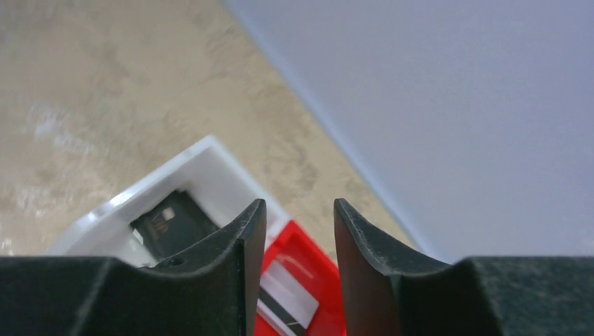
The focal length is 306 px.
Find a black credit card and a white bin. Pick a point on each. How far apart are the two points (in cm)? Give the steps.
Black credit card: pixel (172, 224), depth ≈ 31.4 cm
White bin: pixel (196, 164), depth ≈ 31.0 cm
Offset across the image ≈ 6.8 cm
Depth offset = 31.4 - 31.0 = 0.4 cm
Total distance = √(offset across the image² + depth offset²) = √(6.8² + 0.4²) = 6.8 cm
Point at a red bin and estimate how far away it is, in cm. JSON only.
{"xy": [311, 255], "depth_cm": 32.2}
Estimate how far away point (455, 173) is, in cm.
48.6
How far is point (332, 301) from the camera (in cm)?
33.9
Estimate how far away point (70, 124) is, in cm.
30.8
